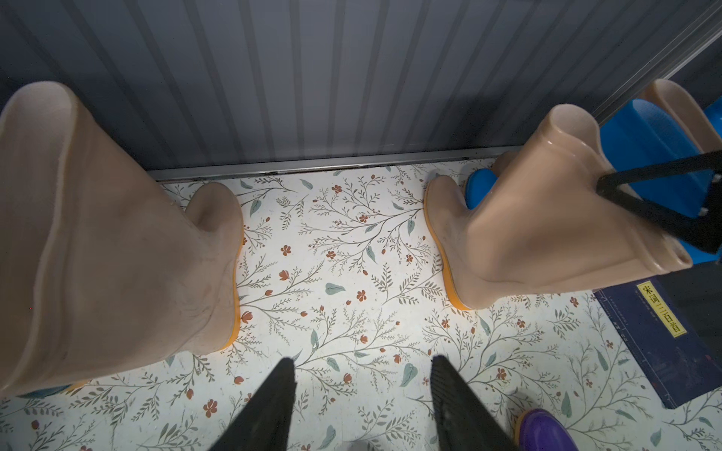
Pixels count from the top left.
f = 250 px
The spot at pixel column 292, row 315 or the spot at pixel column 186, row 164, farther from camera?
The spot at pixel column 186, row 164
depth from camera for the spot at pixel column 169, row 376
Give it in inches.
12.6 inches
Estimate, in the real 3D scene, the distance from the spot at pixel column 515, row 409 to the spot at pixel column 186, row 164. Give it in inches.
26.2 inches
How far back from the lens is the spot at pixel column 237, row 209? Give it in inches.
15.7 inches
